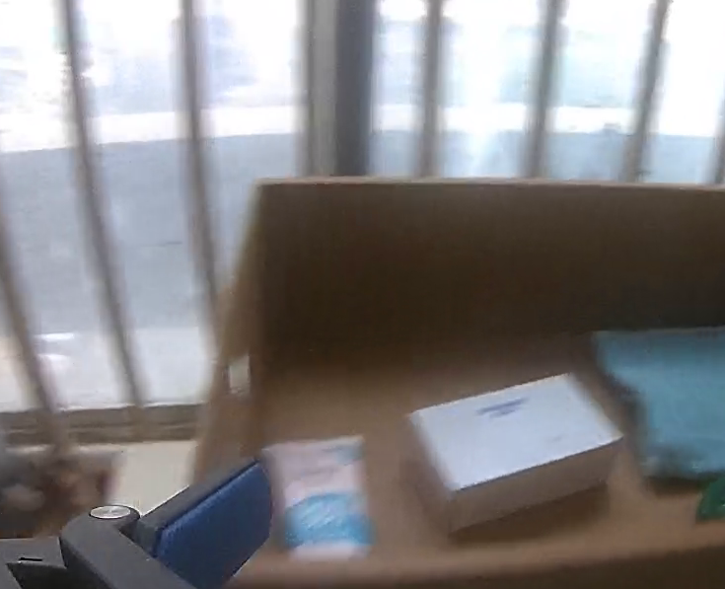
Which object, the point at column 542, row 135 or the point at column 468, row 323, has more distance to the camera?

the point at column 542, row 135

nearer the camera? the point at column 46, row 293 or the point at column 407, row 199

the point at column 407, row 199

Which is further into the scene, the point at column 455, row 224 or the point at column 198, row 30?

the point at column 198, row 30

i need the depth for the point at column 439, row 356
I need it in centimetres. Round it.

48 cm

